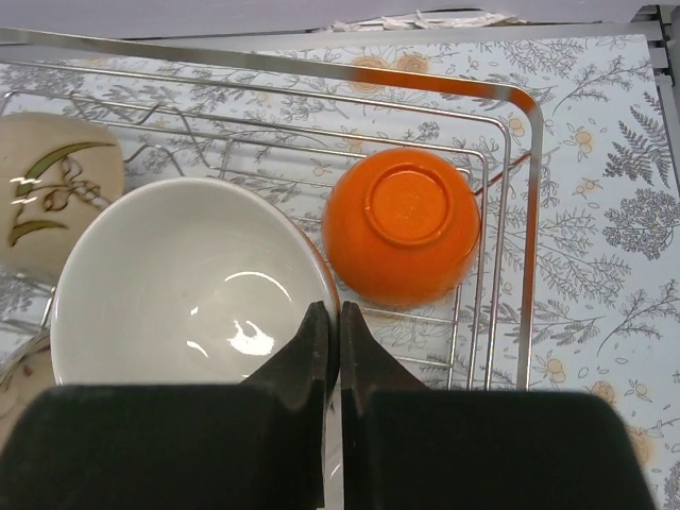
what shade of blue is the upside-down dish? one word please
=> orange
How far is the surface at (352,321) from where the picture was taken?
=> About 0.122 m.
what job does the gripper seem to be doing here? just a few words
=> moving a white bowl at a dish rack
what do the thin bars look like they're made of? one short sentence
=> they look like shiny metal wire.
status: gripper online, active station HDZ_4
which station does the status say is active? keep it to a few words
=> station HDZ_4
